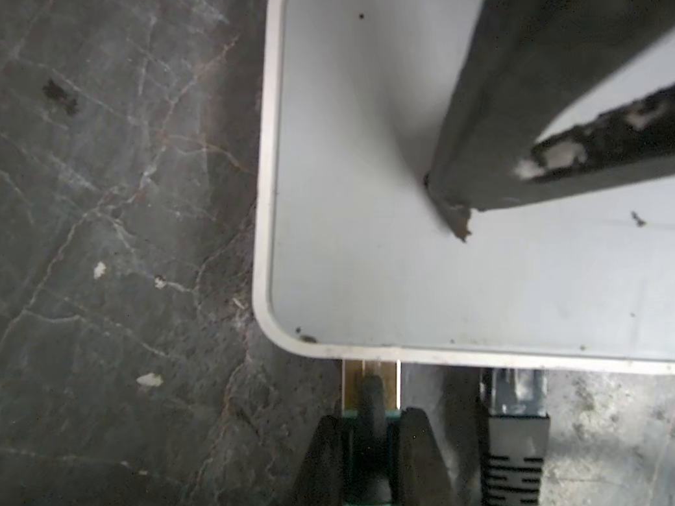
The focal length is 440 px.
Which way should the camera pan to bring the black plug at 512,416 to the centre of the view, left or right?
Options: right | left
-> right
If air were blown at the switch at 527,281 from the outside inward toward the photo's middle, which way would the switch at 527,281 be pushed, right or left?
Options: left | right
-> left
